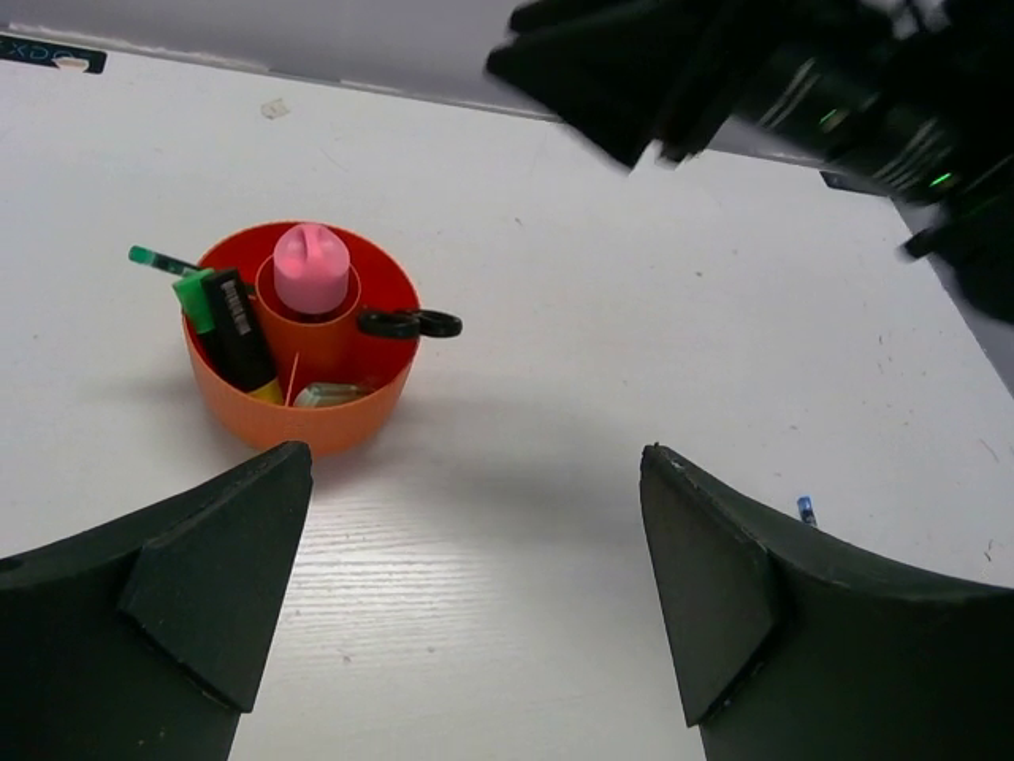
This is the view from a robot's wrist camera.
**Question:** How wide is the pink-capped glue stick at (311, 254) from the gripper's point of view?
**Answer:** 4.1cm

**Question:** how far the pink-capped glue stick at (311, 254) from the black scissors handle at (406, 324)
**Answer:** 6.6cm

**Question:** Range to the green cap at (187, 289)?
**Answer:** 36.4cm

